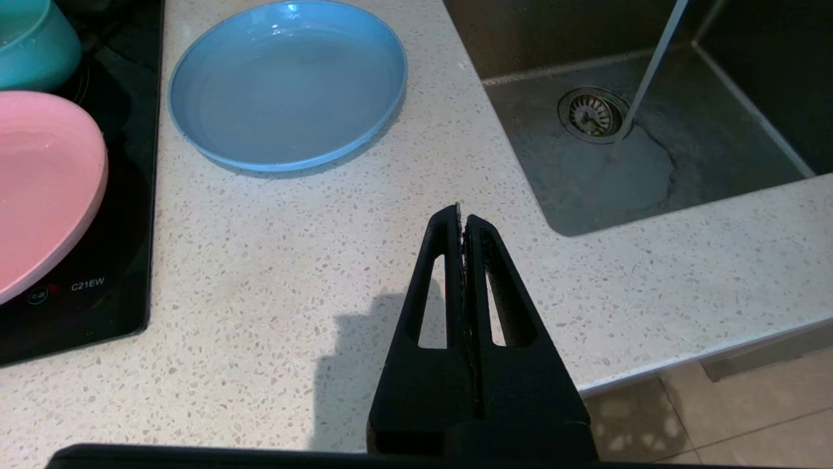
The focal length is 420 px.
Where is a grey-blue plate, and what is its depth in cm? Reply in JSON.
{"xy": [286, 85], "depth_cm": 37.7}
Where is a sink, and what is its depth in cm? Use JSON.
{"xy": [716, 162], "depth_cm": 59.6}
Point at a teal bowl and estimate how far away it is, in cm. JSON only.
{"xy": [32, 39], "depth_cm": 33.0}
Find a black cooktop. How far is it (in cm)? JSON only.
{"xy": [97, 306], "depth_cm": 28.6}
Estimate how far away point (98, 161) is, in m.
0.302
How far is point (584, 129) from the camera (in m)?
0.636
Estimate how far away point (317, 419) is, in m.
0.258
